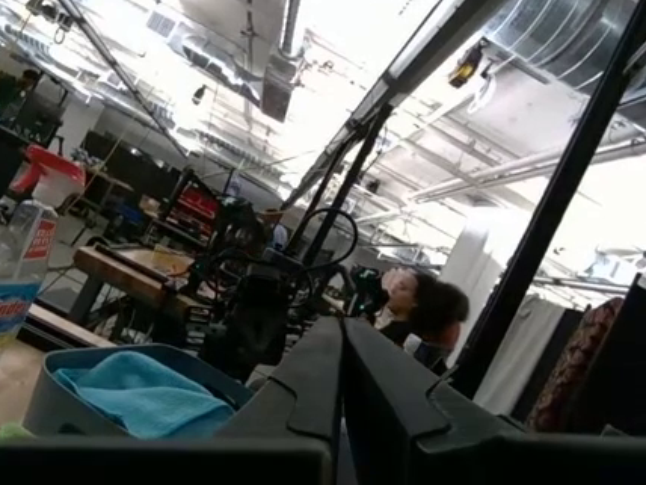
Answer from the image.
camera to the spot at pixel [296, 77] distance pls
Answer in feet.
Approx. 15.4 ft
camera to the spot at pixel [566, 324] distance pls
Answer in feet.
Approx. 11.5 ft
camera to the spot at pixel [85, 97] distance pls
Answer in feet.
Approx. 17.7 ft
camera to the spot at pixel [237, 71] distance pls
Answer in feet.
Approx. 17.6 ft
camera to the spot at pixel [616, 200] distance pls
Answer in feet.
Approx. 14.0 ft
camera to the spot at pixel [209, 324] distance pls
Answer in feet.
Approx. 2.1 ft
